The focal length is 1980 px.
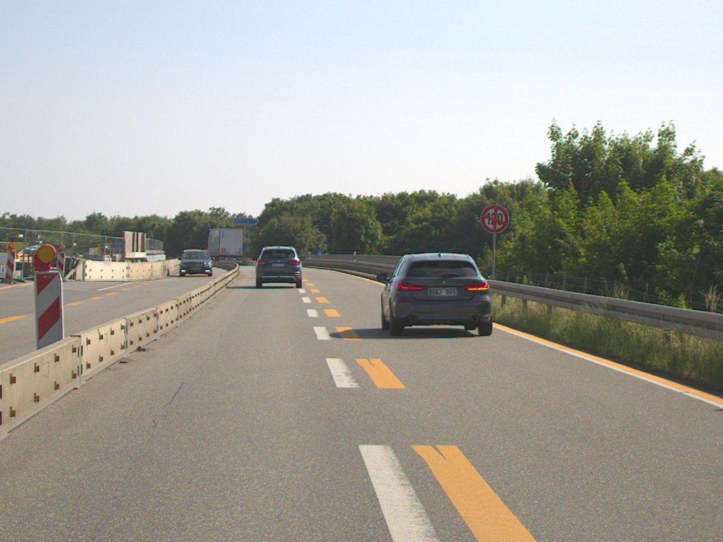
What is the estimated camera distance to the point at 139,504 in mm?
11619

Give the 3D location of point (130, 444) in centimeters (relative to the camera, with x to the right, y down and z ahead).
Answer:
(-175, 131, 1501)

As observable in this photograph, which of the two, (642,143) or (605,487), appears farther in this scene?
(642,143)

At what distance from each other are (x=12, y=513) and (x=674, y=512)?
151 inches

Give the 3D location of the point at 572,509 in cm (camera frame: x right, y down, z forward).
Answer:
(125, 140, 1175)

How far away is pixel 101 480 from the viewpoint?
12.8 meters

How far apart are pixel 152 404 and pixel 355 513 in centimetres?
758

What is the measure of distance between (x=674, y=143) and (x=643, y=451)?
56526 mm

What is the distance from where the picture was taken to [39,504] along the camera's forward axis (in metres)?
11.7

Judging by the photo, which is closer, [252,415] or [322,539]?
[322,539]

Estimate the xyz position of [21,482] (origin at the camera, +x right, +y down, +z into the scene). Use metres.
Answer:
(-2.19, 1.35, 12.74)

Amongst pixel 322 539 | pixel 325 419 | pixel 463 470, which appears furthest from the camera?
pixel 325 419

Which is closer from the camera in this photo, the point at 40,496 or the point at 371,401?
the point at 40,496

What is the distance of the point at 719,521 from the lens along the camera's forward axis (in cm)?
1125

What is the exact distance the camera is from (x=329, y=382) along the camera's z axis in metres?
22.1

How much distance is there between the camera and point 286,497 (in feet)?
39.8

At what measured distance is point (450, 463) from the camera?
46.4 ft

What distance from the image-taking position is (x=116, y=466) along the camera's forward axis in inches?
532

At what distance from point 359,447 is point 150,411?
3.49 meters

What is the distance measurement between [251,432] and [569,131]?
55.6 metres

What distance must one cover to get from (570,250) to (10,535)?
2148 inches

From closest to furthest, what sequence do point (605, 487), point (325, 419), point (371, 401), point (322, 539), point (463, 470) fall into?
1. point (322, 539)
2. point (605, 487)
3. point (463, 470)
4. point (325, 419)
5. point (371, 401)

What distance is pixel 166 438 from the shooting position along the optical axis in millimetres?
15603
